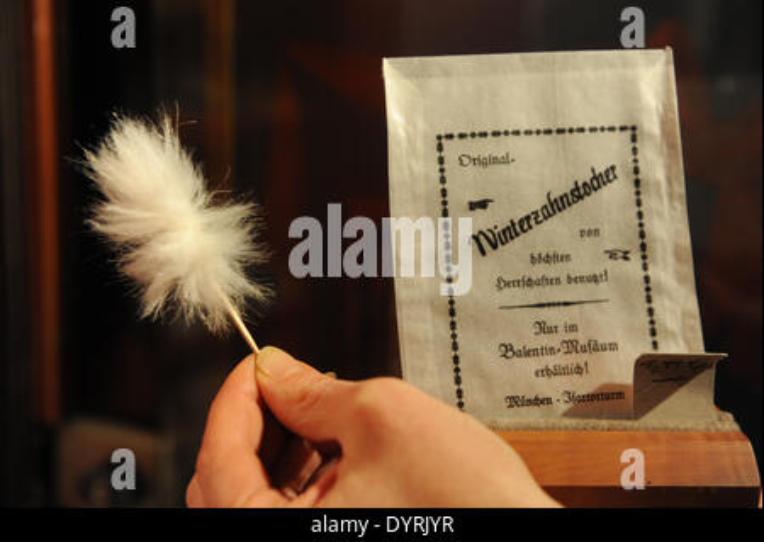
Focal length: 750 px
**What is the depth value of the wooden display stand? Measure in centimetres. Format: JSON**
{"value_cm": 23.3}

**Find the distance between the paper sign at pixel (x=544, y=228) and the camera. Measure in centimetres. Format: JSON**
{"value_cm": 24.4}

**Does point (x=506, y=395) lie beyond 40cm of the camera? Format: JSON**
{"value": false}

**Is point (x=343, y=2) or point (x=406, y=247) the nearer one? Format: JSON**
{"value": "point (x=406, y=247)"}

